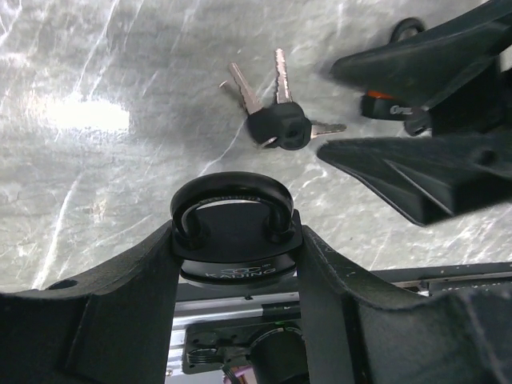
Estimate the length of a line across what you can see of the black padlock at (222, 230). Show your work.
Real size ≈ 5.2 cm
Edge pixels: (173, 233), (301, 227)
Size in pixels = √((301 − 173)² + (233 − 227)²) = 128 px
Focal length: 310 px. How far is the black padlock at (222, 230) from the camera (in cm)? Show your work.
Distance = focal length × real size ÷ size in pixels = 310 × 5.2 ÷ 128 = 12.6 cm
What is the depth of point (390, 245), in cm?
35.0
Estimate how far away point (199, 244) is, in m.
0.12
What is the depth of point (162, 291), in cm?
10.9
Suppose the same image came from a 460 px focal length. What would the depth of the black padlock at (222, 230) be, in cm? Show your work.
Distance = focal length × real size ÷ size in pixels = 460 × 5.2 ÷ 128 = 18.7 cm
